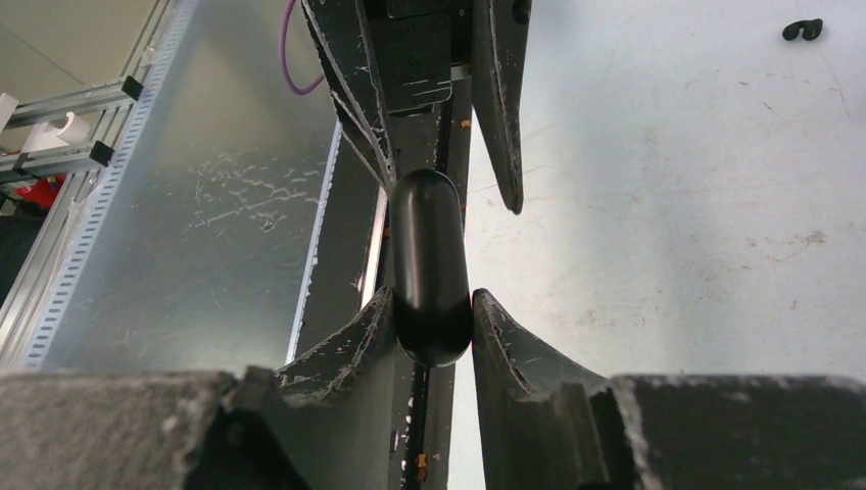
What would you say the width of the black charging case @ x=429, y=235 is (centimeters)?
2.2
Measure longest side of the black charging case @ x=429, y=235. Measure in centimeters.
6.3
